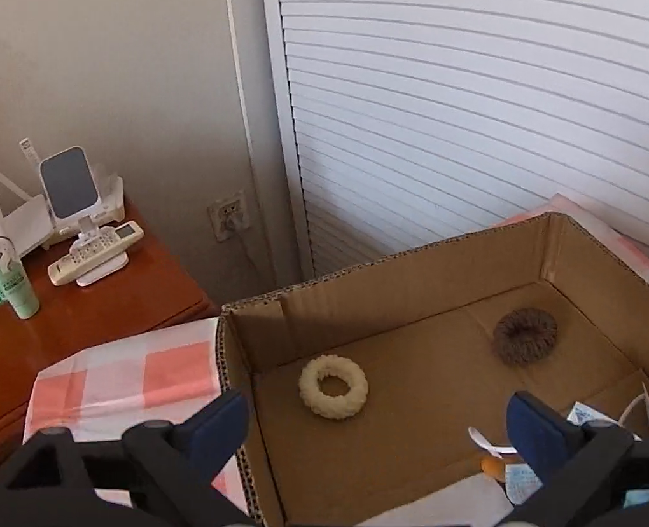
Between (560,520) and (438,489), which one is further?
(438,489)

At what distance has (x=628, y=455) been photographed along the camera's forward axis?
0.234 feet

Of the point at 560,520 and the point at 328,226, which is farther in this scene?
the point at 328,226

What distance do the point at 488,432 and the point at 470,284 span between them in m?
0.115

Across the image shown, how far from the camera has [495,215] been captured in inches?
22.65

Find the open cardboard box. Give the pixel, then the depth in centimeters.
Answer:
[593,256], 29.0 centimeters

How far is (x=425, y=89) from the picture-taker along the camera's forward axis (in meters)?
0.578

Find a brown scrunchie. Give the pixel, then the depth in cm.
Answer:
(524, 335), 29.1 cm

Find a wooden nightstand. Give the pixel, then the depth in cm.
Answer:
(2, 348), 46.8 cm

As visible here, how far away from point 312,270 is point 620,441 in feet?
3.327

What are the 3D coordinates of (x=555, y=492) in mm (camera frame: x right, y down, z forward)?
(37, 37, 64)

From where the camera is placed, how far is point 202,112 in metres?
0.840

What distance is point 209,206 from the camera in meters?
0.948

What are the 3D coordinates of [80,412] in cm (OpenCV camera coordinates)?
(-18.9, 11.0, 31.5)

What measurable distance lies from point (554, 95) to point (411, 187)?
290mm

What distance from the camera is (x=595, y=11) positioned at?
34.3 centimetres

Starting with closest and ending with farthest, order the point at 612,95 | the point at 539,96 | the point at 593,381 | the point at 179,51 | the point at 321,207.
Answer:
the point at 593,381
the point at 612,95
the point at 539,96
the point at 179,51
the point at 321,207

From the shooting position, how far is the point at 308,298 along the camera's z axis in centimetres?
29.8

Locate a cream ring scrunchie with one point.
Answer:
(333, 386)

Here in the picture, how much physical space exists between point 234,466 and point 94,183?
1.379 ft

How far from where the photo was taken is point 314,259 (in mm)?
1058
